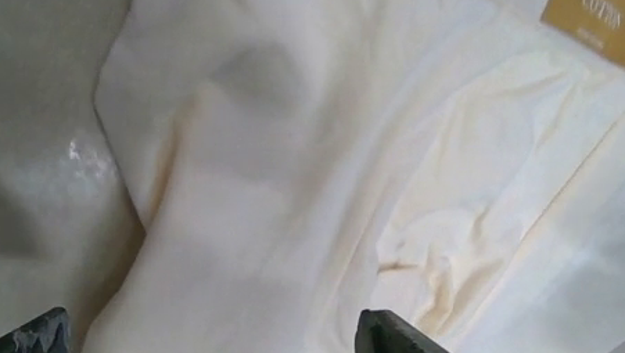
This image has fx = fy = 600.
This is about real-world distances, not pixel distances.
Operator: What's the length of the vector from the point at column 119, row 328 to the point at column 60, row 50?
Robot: About 85 mm.
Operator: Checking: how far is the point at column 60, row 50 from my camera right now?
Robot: About 132 mm.
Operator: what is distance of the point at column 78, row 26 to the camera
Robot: About 132 mm.
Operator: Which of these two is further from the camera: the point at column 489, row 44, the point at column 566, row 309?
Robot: The point at column 566, row 309.
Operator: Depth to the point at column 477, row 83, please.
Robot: About 201 mm.
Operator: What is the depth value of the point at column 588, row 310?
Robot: About 323 mm.
